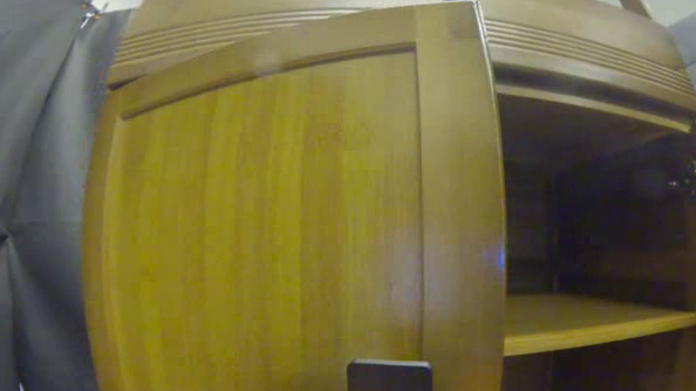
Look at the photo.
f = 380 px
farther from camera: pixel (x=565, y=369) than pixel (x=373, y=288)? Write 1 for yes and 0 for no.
1
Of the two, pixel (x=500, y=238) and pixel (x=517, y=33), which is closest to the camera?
pixel (x=500, y=238)
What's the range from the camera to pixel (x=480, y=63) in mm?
163 millimetres
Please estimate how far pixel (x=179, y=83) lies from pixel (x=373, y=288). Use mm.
185 millimetres
